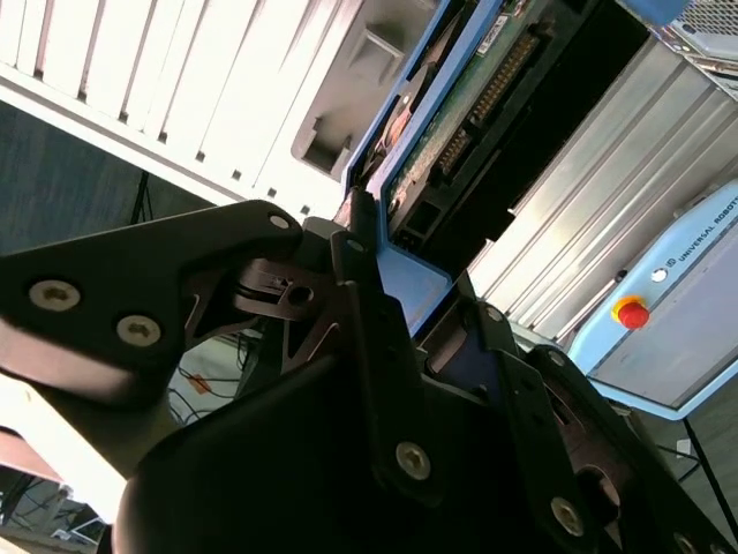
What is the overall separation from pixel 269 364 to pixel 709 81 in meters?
1.100

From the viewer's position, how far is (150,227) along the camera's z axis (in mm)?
88

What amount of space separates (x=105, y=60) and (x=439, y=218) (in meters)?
0.430

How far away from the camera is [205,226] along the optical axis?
95 millimetres

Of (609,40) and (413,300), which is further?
(413,300)

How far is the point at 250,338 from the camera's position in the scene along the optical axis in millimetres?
1373

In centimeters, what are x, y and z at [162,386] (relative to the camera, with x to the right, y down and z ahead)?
(-3.1, 1.7, 6.9)

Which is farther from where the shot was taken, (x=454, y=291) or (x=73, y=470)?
(x=454, y=291)

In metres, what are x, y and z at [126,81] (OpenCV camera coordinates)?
(-0.228, -0.182, 0.427)

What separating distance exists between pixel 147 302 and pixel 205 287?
19mm

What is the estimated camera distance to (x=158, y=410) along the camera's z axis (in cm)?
7.1

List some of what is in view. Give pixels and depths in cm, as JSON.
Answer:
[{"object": "disk", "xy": [490, 110], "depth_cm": 11.6}]

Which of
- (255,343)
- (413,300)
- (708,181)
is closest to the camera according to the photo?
(413,300)

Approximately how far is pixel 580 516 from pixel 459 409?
26 millimetres

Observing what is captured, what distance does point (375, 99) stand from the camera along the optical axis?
0.424m

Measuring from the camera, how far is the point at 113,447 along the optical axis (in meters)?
0.063

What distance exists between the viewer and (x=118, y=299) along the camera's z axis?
71 millimetres

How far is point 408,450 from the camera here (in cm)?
6.8
